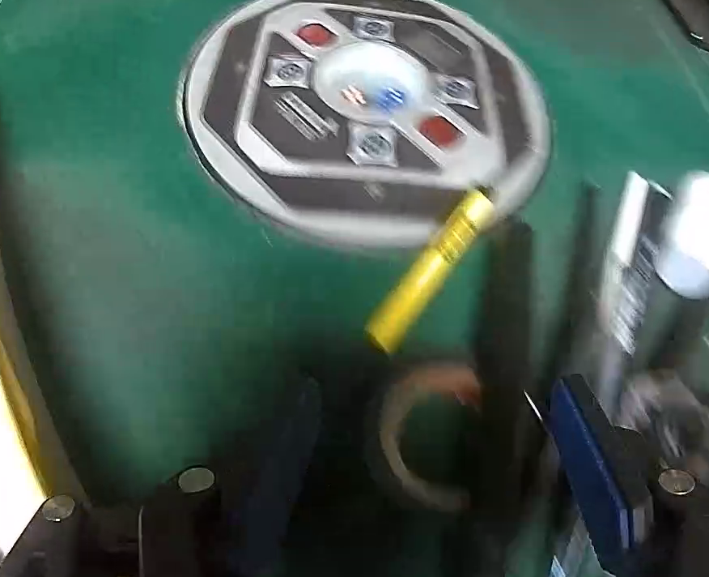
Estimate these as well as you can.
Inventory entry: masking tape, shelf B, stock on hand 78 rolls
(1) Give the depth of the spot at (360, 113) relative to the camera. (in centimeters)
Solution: 23.5 centimeters
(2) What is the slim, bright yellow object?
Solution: Probably a marker or highlighter
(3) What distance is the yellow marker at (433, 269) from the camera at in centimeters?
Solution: 19.8 centimeters
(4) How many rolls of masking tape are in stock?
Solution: There are 78 rolls of masking tape in stock.
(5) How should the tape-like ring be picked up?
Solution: Grip it gently by its rim
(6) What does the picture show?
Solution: A blurry view from a gripper shows a green surface with a round grey and white board, a yellow marker-like stick, a tape-like ring and some dark bars.
